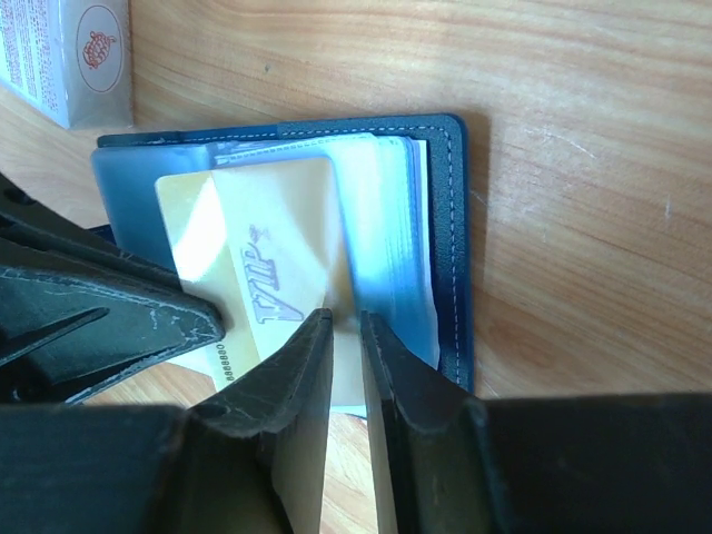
- How far is the point at [633, 38] from where the picture was taken? (Unit: mm) Reply in plain English.
- The depth is 92 millimetres.
- What's the distance from my viewpoint to the gold card at [254, 250]? (Unit: mm) Reply in plain English.
- About 149 millimetres from the camera.
- Distance from the point at [274, 115] to the point at [633, 38]? (Unit: mm) Reply in plain English.
- About 107 millimetres.
- Which is the far one, the point at [353, 35] or the point at [274, 115]? Reply in plain English.
- I think the point at [274, 115].
